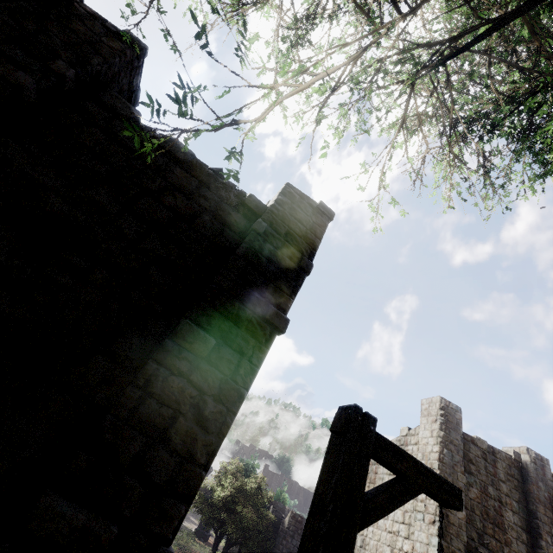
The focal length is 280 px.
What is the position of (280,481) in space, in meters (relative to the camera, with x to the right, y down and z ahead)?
(1.07, 56.55, 76.19)

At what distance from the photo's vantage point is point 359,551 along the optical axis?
14.1 meters

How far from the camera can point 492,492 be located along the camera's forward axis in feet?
41.2

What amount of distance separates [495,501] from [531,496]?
198 cm

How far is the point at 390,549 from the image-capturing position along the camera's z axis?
1255cm

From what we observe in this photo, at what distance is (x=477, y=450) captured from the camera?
13.5m

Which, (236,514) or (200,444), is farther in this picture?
(236,514)

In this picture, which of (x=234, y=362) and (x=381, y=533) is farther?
(x=381, y=533)

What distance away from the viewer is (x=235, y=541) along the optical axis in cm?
2142

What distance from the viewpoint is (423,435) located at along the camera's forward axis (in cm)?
1368

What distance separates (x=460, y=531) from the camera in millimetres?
10953

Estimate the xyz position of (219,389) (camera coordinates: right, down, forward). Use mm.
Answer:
(-740, 1453, 3562)

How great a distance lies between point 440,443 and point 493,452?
11.7ft

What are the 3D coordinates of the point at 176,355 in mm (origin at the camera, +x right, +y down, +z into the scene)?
(-1248, 989, 3459)

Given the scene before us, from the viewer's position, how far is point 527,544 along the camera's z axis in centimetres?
1182

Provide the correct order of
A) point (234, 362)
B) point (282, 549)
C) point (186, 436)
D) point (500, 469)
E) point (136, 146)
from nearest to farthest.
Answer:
1. point (136, 146)
2. point (186, 436)
3. point (234, 362)
4. point (500, 469)
5. point (282, 549)

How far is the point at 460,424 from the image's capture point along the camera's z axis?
13523mm

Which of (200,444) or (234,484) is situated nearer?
(200,444)

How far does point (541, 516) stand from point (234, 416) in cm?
1744

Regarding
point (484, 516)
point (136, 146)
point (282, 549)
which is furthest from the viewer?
point (282, 549)

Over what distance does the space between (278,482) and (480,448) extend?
7942 centimetres

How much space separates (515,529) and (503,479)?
1753mm

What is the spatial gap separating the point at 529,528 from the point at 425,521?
17.0 ft
